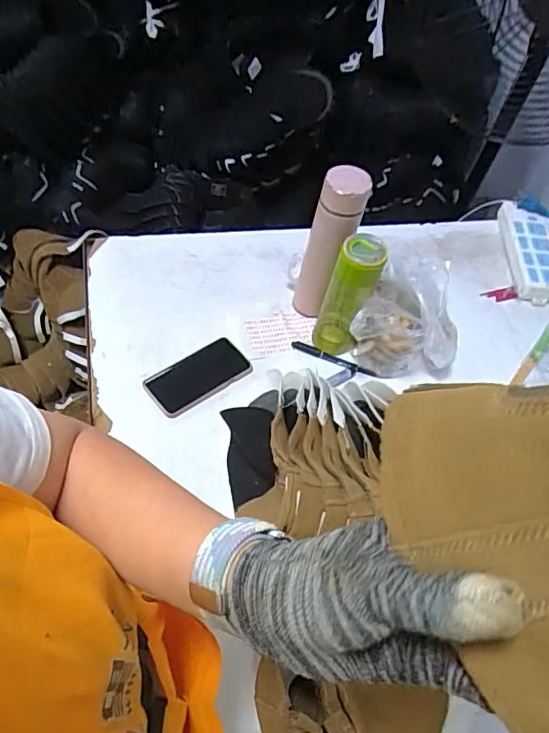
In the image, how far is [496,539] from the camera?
190 millimetres

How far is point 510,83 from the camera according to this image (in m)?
1.423

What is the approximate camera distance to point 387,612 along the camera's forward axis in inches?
7.70

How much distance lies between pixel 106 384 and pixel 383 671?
668 mm

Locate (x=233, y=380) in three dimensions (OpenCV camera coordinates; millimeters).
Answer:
(-76, 40, 833)

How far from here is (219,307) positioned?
0.951 m

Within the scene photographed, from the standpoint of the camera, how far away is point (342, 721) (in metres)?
0.432

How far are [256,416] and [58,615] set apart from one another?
0.445 meters

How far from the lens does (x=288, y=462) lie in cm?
55.9

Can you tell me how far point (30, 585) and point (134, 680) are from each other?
0.443 ft

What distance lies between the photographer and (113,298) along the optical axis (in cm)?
92.8

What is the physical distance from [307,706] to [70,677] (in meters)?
0.314

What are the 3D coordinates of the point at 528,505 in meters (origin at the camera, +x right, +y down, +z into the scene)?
(0.083, 0.052, 0.184)

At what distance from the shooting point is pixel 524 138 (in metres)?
1.514

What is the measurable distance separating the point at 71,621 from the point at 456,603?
185 millimetres

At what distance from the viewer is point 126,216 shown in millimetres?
1686

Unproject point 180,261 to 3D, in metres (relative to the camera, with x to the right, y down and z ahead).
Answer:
(-0.189, -0.166, 1.007)
